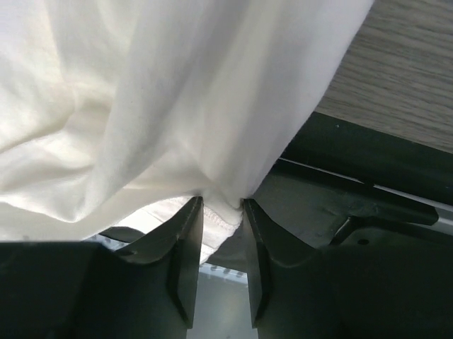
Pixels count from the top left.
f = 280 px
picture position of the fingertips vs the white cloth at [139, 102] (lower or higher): Lower.
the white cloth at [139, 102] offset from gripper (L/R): Left 3.1 centimetres.
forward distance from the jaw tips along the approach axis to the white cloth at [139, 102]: 0.5 centimetres.
